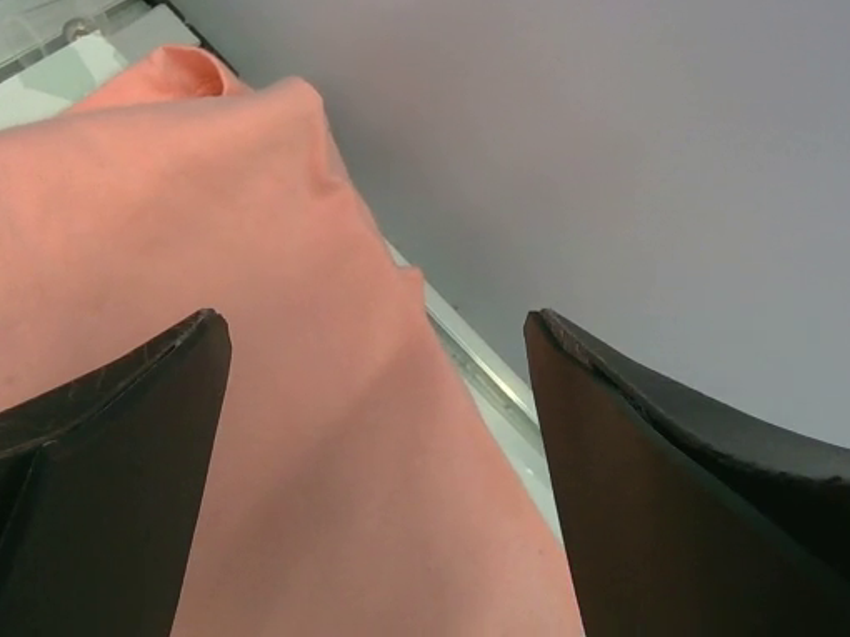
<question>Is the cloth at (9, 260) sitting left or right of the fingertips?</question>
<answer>Left.</answer>
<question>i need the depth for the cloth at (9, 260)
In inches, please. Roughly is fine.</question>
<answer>About 6 in.</answer>
